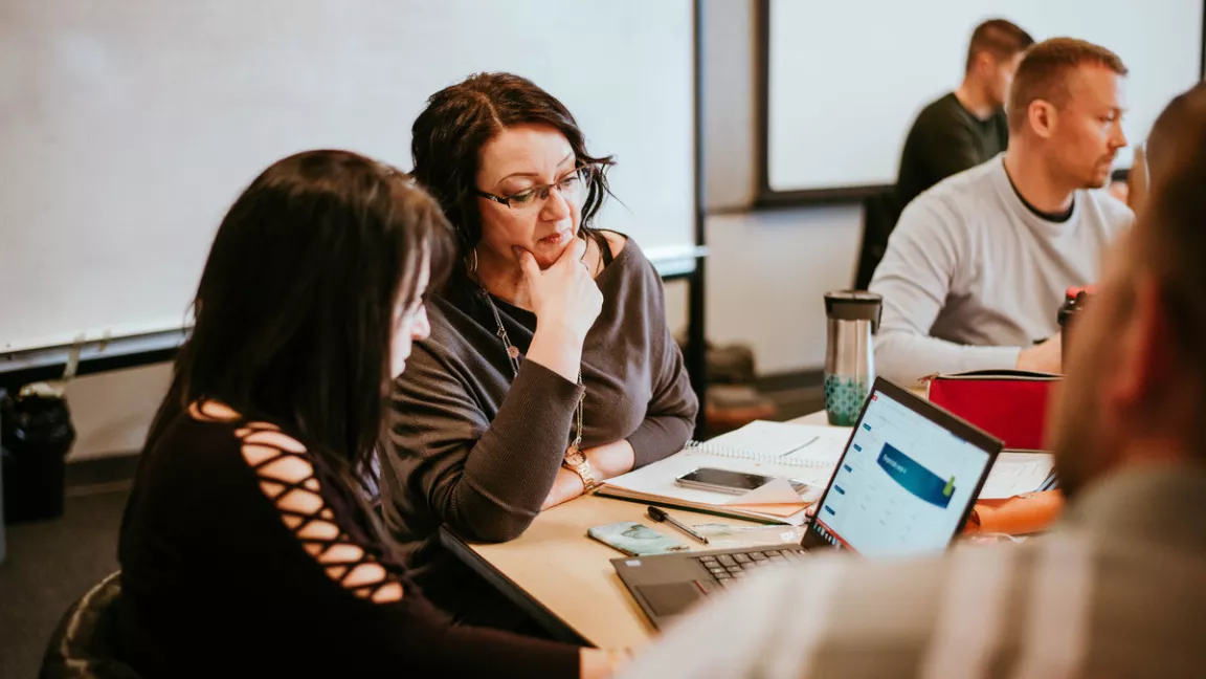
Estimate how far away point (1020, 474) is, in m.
1.57
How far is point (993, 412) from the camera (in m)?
1.65
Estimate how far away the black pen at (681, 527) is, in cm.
146.3
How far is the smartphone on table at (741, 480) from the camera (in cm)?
158.2
